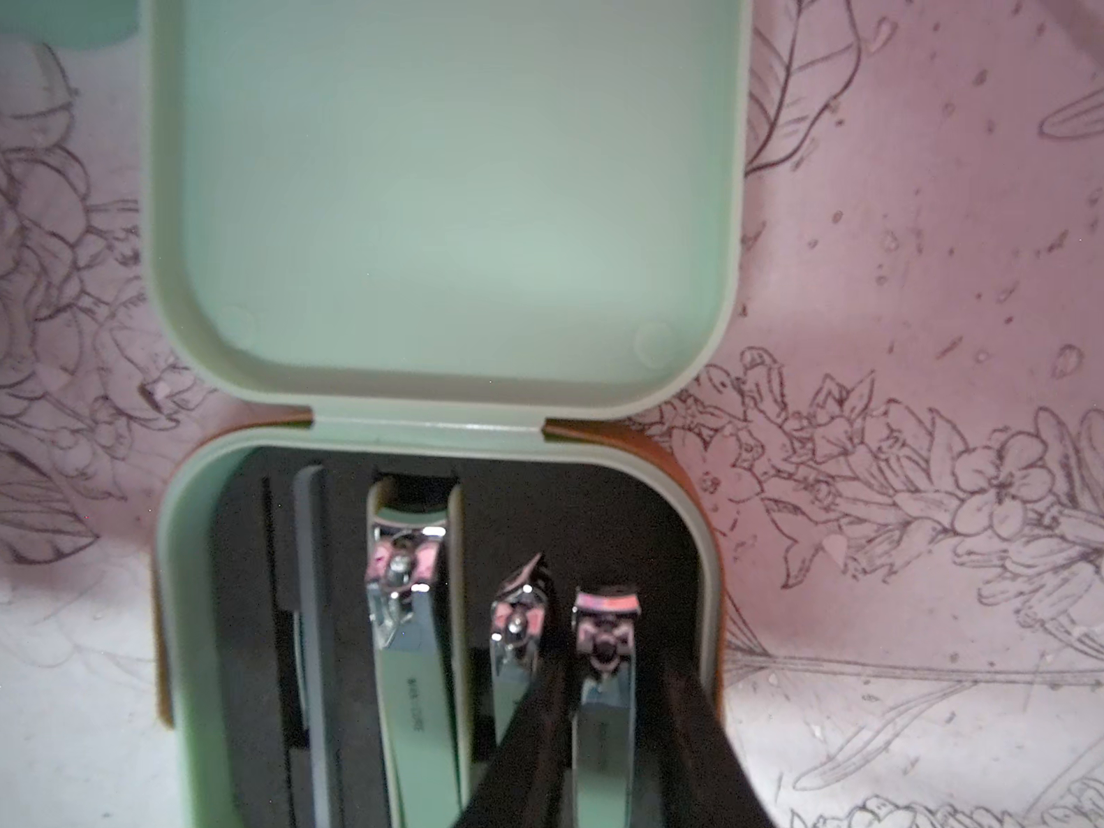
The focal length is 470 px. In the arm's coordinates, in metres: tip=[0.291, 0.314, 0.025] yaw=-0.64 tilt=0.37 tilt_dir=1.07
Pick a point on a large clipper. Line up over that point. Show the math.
Large clipper: pixel (418, 654)
Where the gripper would land: (616, 677)
Gap right in the image ≈ -0.039 m
Gap up in the image ≈ 0.006 m
Image right, in the arm's axes = (cos(yaw), sin(yaw)) = (cos(-0.64), sin(-0.64)) = (0.802, -0.597)
Image up, in the arm's axes = (-sin(yaw), cos(yaw)) = (0.597, 0.802)
Move = gap right × image right + gap up × image up = -0.039 × (0.802, -0.597) + 0.006 × (0.597, 0.802) = (-0.028, 0.028) m
Target = tip + move = (0.291, 0.314) + (-0.028, 0.028) = (0.263, 0.342) m
Distance to move = √((-0.028)² + 0.028²) = 0.040 m
Lined up already (within 0.02 m)? 0.040 ≥ 0.02, so no
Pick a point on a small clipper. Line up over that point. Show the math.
Small clipper: pixel (603, 631)
Where the gripper would land: (616, 677)
Gap right in the image ≈ -0.002 m
Gap up in the image ≈ 0.012 m
Image right, in the arm's axes = (cos(yaw), sin(yaw)) = (cos(-0.64), sin(-0.64)) = (0.802, -0.597)
Image up, in the arm's axes = (-sin(yaw), cos(yaw)) = (0.597, 0.802)
Move = gap right × image right + gap up × image up = -0.002 × (0.802, -0.597) + 0.012 × (0.597, 0.802) = (0.006, 0.011) m
Target = tip + move = (0.291, 0.314) + (0.006, 0.011) = (0.297, 0.325) m
Distance to move = √(0.006² + 0.011²) = 0.013 m
Lined up already (within 0.02 m)? 0.013 < 0.02, so yes
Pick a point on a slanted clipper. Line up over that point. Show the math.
Slanted clipper: pixel (516, 638)
Where the gripper would land: (616, 677)
Gap right in the image ≈ -0.020 m
Gap up in the image ≈ 0.009 m
Image right, in the arm's axes = (cos(yaw), sin(yaw)) = (cos(-0.64), sin(-0.64)) = (0.802, -0.597)
Image up, in the arm's axes = (-sin(yaw), cos(yaw)) = (0.597, 0.802)
Move = gap right × image right + gap up × image up = -0.020 × (0.802, -0.597) + 0.009 × (0.597, 0.802) = (-0.011, 0.019) m
Target = tip + move = (0.291, 0.314) + (-0.011, 0.019) = (0.280, 0.333) m
Distance to move = √((-0.011)² + 0.019²) = 0.022 m
Lined up already (within 0.02 m)? 0.022 ≥ 0.02, so no
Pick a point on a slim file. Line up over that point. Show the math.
Slim file: pixel (308, 567)
Where the gripper would land: (616, 677)
Gap right in the image ≈ -0.063 m
Gap up in the image ≈ 0.021 m
Image right, in the arm's axes = (cos(yaw), sin(yaw)) = (cos(-0.64), sin(-0.64)) = (0.802, -0.597)
Image up, in the arm's axes = (-sin(yaw), cos(yaw)) = (0.597, 0.802)
Move = gap right × image right + gap up × image up = -0.063 × (0.802, -0.597) + 0.021 × (0.597, 0.802) = (-0.038, 0.054) m
Target = tip + move = (0.291, 0.314) + (-0.038, 0.054) = (0.253, 0.368) m
Distance to move = √((-0.038)² + 0.054²) = 0.066 m
Lined up already (within 0.02 m)? 0.066 ≥ 0.02, so no
